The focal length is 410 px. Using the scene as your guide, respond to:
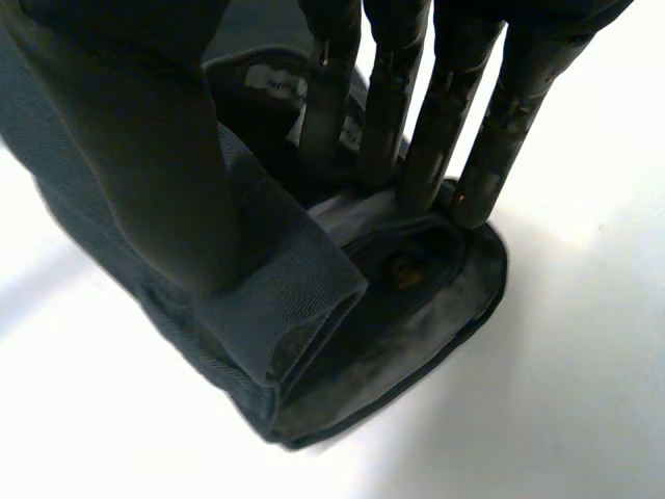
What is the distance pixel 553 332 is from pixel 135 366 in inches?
13.77

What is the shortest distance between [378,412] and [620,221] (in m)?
0.268

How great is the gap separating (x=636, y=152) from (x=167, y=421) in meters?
0.486

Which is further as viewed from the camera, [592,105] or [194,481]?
[592,105]

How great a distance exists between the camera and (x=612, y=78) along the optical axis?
0.432m

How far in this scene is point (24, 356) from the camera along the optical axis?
373mm

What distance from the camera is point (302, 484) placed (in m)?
0.296

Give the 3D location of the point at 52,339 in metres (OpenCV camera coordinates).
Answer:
(-0.258, 0.087, 0.378)

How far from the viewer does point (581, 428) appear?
0.953 feet

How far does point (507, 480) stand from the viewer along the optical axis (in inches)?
11.09

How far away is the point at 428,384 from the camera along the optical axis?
1.037 feet

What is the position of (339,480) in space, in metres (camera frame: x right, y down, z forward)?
(0.008, 0.170, 0.294)

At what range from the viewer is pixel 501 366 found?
31.6 centimetres

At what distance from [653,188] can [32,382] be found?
0.583 m

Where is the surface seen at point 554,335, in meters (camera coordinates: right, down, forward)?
(0.178, 0.070, 0.321)

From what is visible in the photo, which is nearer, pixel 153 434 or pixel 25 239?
pixel 153 434

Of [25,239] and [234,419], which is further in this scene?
[25,239]

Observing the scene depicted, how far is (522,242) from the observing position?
360mm

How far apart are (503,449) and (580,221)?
207mm

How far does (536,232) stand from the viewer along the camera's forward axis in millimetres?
363

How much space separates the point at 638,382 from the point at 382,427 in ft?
0.628
